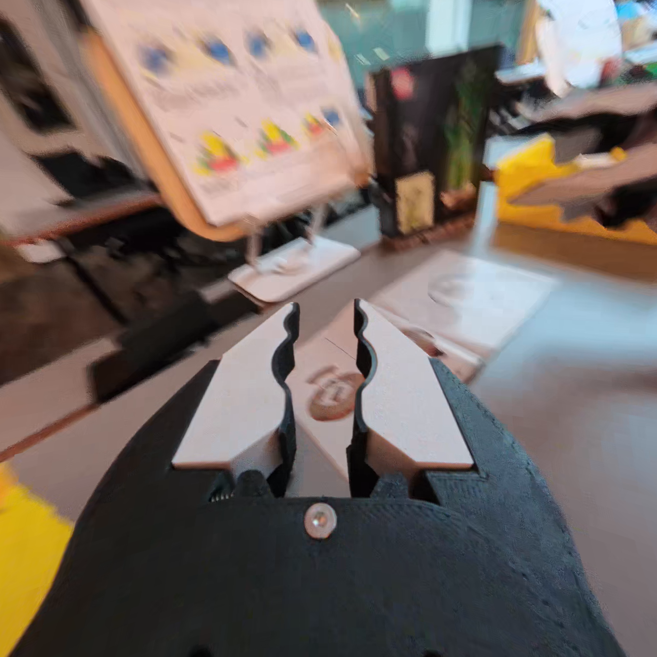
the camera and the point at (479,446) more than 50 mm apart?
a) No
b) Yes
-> b)
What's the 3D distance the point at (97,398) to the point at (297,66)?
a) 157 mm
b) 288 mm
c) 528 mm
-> c)
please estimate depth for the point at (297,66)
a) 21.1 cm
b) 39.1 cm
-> b)
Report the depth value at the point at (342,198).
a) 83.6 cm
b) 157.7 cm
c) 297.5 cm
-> c)
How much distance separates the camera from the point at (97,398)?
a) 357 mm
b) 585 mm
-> a)
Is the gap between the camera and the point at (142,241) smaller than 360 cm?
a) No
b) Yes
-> b)
